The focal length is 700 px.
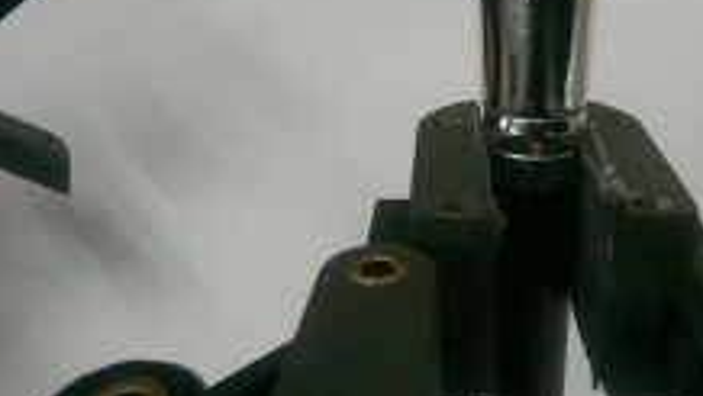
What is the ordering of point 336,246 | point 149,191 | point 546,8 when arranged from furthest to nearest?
point 149,191, point 336,246, point 546,8

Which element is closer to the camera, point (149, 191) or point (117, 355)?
point (117, 355)

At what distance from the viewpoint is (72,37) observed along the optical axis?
1.470ft

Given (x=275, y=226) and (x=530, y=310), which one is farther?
(x=275, y=226)

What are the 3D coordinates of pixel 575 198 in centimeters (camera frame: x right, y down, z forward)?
(2.9, 0.0, 8.8)

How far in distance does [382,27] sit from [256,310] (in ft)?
0.45

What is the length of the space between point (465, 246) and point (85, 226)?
0.30m

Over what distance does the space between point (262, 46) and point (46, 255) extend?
13.7 cm

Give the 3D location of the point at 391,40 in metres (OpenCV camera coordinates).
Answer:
(0.019, -0.070, 0.310)

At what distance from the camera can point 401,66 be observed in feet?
0.98

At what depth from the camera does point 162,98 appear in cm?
36.9

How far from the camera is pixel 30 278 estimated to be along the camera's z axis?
13.45 inches

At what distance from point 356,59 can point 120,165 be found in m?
0.12

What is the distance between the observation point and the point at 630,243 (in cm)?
7.3

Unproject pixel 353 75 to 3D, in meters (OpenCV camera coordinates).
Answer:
(0.002, -0.054, 0.309)

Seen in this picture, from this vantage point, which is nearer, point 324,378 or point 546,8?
point 324,378

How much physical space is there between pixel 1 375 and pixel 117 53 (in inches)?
7.19

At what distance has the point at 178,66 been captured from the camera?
0.38m

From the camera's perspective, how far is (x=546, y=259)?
0.09m

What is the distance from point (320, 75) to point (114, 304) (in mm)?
128

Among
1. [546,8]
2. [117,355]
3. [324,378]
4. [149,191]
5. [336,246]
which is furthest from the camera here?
[149,191]

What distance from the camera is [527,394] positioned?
9.0 cm

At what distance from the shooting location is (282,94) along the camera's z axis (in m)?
0.33
